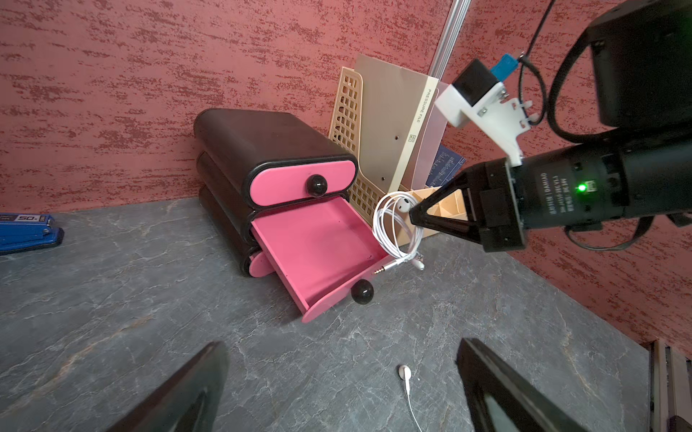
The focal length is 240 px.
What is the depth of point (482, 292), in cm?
49.0
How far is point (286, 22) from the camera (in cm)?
46.4
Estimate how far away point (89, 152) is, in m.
0.396
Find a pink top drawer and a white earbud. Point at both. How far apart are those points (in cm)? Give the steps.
Pink top drawer: pixel (277, 186), depth ≈ 31.4 cm
White earbud: pixel (404, 371), depth ≈ 31.1 cm
Difference across the image ≈ 27.5 cm
Depth difference = 31.4 − 31.1 = 0.3 cm
Distance = √(difference across the image² + depth difference²) = √(27.5² + 0.3²) = 27.5 cm
